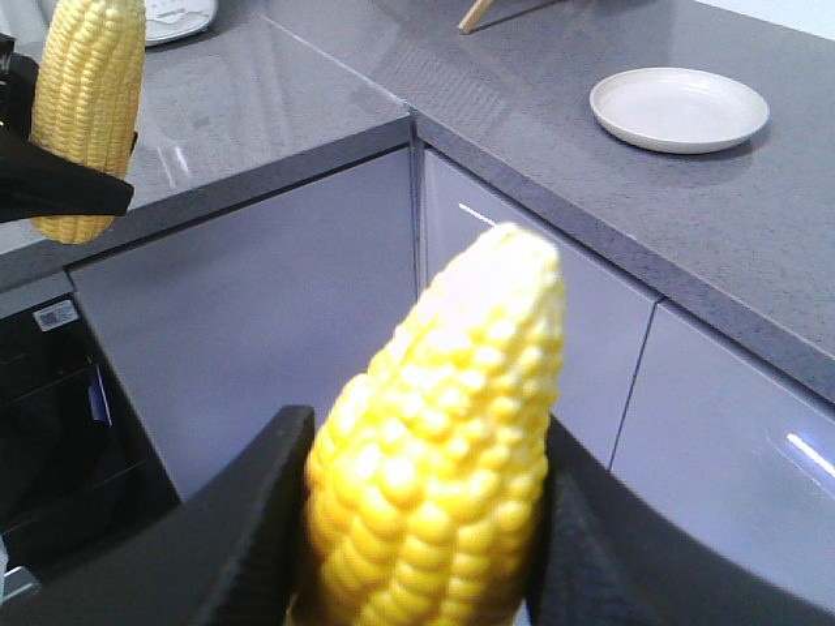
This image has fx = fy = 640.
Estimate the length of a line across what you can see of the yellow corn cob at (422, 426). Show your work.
Actual size ≈ 3.3 cm
Edge pixels: (328, 414), (543, 443)
Size in the image = √((543 − 328)² + (443 − 414)²) = 217 px
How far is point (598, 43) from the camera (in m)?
1.00
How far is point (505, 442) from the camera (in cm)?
8.5
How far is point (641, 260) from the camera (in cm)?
61.7
